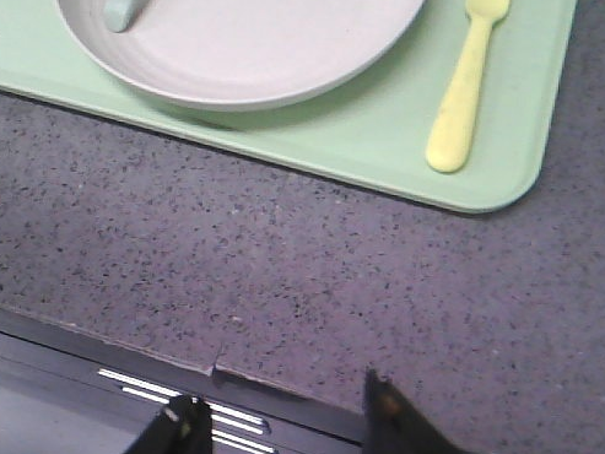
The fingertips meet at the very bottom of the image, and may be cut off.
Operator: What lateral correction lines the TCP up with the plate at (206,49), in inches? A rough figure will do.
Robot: left by 2 in
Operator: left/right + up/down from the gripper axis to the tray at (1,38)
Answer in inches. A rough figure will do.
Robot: left by 7 in, up by 3 in
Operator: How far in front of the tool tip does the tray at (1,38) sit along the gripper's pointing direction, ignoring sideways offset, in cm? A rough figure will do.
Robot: 30 cm
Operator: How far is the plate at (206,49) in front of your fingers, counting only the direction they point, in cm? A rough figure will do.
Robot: 29 cm
